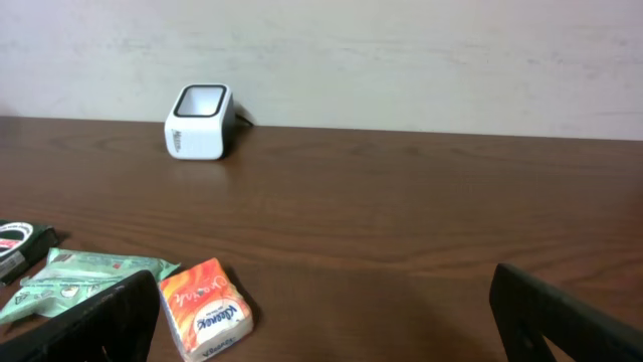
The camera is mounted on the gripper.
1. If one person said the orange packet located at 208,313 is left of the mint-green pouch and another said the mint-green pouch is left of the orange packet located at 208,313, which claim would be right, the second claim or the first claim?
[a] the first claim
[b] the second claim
[b]
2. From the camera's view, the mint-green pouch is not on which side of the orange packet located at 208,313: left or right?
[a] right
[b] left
[a]
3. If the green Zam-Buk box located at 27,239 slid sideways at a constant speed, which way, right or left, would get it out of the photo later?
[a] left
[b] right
[b]
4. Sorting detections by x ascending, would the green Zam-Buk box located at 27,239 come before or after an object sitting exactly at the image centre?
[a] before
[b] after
[a]
